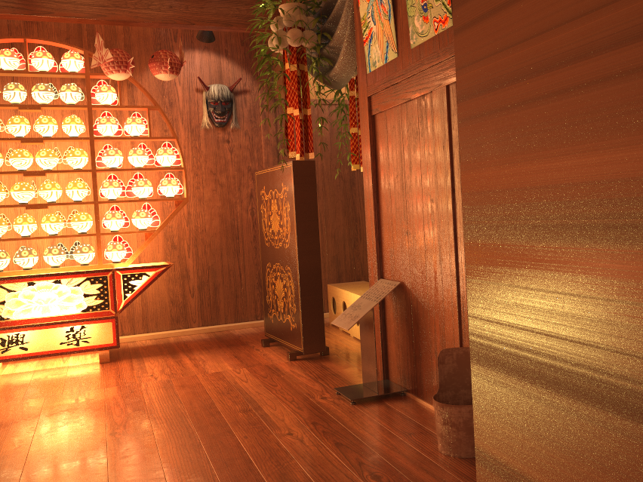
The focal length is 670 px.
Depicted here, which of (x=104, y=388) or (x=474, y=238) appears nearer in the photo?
(x=474, y=238)

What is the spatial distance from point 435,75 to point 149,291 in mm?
3494

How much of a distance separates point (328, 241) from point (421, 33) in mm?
3290

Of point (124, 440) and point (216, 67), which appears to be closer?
point (124, 440)

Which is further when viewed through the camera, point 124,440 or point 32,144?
point 32,144

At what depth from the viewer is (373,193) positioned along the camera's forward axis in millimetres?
3455

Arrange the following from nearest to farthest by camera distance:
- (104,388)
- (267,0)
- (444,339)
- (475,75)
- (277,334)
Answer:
(475,75) < (444,339) < (104,388) < (267,0) < (277,334)

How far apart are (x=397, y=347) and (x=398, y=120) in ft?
3.71

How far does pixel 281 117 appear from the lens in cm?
413

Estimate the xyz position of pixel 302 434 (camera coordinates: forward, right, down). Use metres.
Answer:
(2.81, -0.08, 0.81)

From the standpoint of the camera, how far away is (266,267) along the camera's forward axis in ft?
15.6

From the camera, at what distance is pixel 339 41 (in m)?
3.97

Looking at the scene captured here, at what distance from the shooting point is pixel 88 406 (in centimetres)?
353

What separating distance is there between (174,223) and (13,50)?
65.9 inches

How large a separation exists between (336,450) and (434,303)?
2.51ft

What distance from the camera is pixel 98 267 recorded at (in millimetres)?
4786

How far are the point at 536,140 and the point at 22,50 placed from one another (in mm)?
5572

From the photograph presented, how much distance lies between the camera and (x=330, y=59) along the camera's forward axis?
13.5 feet

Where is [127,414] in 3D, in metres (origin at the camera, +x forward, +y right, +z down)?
(3.34, -0.93, 0.83)

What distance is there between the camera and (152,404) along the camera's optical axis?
3.48 meters

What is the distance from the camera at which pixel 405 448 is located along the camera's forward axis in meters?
2.55

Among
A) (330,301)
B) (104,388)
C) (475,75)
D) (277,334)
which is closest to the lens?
(475,75)

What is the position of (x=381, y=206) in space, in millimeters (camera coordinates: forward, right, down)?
(3422, 310, -179)
